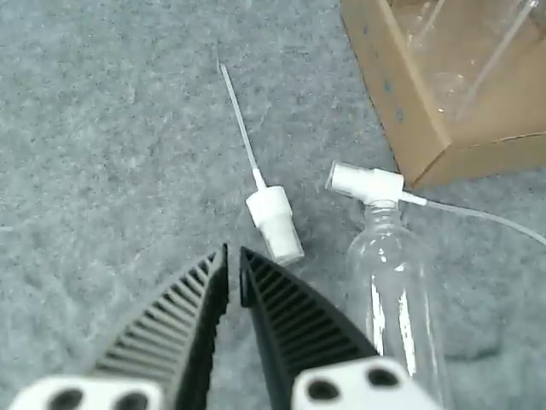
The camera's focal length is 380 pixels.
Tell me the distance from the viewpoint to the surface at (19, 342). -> The camera is 21.1 centimetres from the surface at (19, 342).
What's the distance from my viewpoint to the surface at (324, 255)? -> The surface at (324, 255) sits about 22.7 centimetres away.
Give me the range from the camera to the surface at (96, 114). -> Somewhere near 26.7 centimetres.
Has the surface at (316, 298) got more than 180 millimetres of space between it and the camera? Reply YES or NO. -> NO
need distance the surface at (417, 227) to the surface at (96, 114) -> 22.5 centimetres or so.
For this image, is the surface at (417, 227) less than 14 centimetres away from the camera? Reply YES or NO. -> NO
